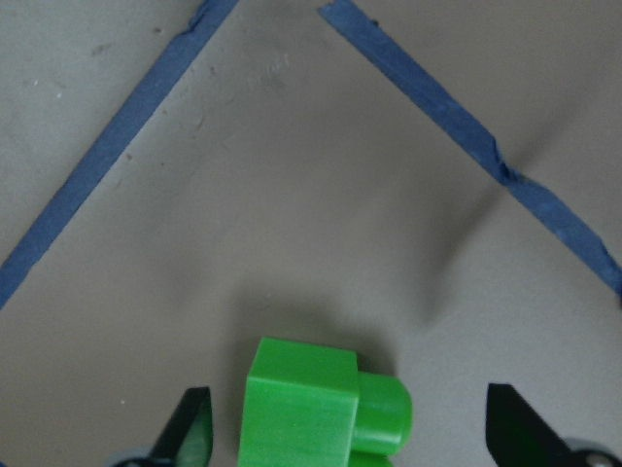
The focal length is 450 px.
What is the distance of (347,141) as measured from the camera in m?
0.161

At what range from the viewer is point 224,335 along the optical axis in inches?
7.08

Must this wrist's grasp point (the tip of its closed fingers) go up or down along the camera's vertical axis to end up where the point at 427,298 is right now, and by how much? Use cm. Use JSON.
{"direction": "up", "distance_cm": 3.3}

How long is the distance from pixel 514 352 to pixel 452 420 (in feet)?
0.122

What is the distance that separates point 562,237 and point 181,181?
0.141m

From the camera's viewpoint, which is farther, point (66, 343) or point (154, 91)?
point (66, 343)

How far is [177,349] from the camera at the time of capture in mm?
182

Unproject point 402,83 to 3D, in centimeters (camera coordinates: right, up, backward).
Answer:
(3.1, 5.2, -15.6)

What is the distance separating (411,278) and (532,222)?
0.155ft

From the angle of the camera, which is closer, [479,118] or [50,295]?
[479,118]

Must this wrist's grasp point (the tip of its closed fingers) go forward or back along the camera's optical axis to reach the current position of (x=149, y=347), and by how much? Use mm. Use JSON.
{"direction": "forward", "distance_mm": 23}

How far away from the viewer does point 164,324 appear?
0.180 m

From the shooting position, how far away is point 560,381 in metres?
0.174

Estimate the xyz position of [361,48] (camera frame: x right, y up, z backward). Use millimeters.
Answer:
(16, 63, -154)

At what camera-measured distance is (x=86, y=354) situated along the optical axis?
0.609 feet

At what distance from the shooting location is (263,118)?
161 mm

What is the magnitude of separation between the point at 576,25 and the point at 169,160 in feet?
0.483

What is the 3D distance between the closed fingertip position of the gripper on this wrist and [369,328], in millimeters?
28

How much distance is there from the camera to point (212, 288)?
0.176 m

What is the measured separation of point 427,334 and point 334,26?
117 millimetres

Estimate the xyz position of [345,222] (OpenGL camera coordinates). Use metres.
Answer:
(0.012, 0.004, -0.167)

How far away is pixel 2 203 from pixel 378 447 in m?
0.168

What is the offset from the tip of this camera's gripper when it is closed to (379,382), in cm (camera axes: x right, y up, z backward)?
(1.2, 0.4, -0.3)

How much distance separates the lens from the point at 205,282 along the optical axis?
0.576 feet
